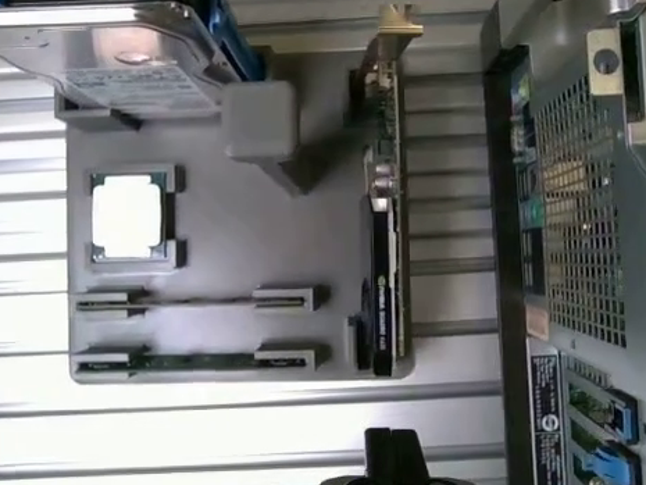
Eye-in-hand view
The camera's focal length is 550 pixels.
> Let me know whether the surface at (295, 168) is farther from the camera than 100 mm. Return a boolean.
True
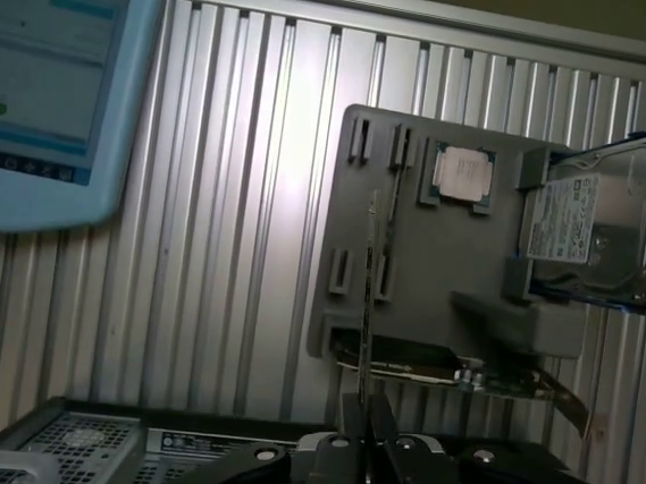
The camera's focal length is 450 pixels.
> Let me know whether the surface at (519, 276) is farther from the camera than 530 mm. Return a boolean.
False
